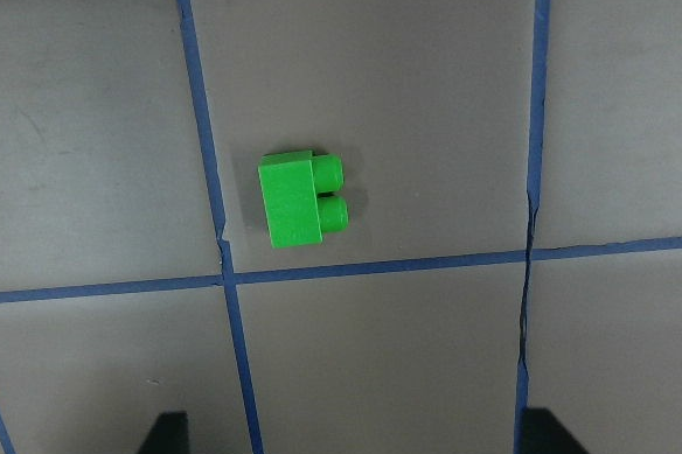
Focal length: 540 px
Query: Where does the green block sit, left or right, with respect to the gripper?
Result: I'd say left.
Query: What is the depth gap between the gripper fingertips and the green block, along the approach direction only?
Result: About 22.6 centimeters along the axis.
